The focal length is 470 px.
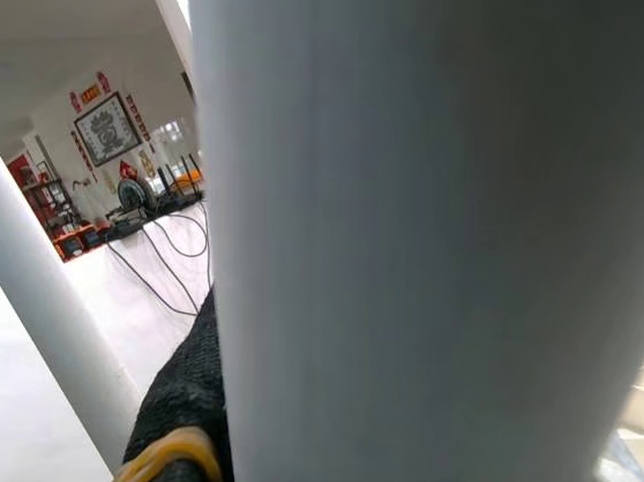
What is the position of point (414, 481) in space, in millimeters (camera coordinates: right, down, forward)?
(10, 27, 53)

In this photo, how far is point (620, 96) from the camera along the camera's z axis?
0.047 m

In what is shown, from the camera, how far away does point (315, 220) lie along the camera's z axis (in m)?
0.051

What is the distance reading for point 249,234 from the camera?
0.051 metres

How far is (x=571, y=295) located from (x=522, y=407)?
0.015 metres

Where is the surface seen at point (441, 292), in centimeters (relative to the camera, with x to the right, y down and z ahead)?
(1.3, 0.5, 5.0)

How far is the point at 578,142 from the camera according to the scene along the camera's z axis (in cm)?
4.8

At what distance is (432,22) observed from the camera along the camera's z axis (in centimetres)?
4.5

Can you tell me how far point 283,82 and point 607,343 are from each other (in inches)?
1.84

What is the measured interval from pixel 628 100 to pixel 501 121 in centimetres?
1.3

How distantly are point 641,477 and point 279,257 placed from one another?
0.184ft

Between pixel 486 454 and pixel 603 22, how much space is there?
0.048 meters

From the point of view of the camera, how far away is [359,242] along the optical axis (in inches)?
1.99

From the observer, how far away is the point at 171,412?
6.5cm

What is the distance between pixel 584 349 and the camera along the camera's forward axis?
54mm

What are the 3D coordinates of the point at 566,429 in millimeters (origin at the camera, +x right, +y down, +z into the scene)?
(29, 23, 58)

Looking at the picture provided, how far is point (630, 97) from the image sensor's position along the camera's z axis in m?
0.047
